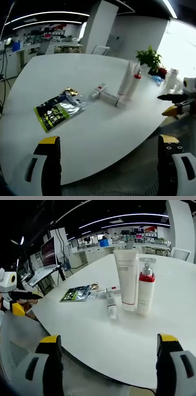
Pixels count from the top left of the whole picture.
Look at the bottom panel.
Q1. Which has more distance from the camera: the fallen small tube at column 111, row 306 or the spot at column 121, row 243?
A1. the spot at column 121, row 243

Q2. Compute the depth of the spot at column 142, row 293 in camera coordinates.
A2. 0.6 feet

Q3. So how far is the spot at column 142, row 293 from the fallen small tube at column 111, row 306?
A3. 0.3 feet

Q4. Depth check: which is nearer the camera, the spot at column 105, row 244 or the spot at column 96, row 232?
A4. the spot at column 105, row 244

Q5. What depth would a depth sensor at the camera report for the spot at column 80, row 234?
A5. 15.1 feet

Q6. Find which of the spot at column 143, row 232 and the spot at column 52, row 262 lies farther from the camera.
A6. the spot at column 143, row 232

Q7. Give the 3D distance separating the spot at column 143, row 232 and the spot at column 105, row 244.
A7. 9.5 feet

